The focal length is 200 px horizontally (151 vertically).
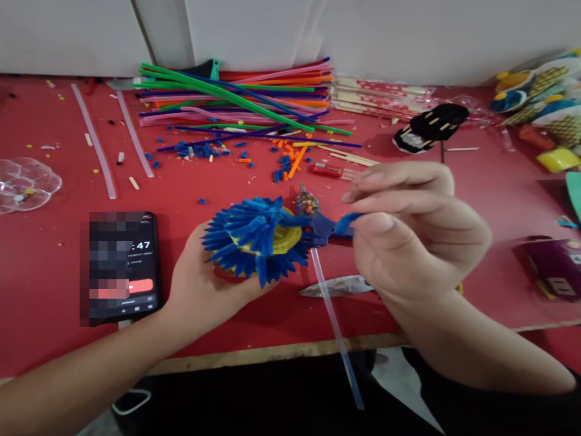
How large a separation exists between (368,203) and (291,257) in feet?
0.259

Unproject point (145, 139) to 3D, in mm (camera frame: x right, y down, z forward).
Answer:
(-222, -162, 279)

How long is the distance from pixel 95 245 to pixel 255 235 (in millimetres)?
214

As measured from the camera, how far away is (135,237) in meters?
0.210

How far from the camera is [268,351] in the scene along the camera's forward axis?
0.221 metres

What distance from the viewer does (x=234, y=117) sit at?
13.16 inches

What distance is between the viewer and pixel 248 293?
0.535 ft

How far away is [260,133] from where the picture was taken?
13.45 inches

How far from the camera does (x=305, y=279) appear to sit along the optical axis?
0.263m

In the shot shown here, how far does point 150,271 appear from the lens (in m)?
0.206

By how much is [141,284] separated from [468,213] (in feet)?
0.920

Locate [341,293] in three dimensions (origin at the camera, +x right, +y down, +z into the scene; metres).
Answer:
(0.060, 0.123, 0.264)

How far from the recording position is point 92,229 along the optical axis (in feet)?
0.627

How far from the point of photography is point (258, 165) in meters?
0.315

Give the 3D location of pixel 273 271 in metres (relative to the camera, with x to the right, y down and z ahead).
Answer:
(-0.013, 0.053, 0.151)
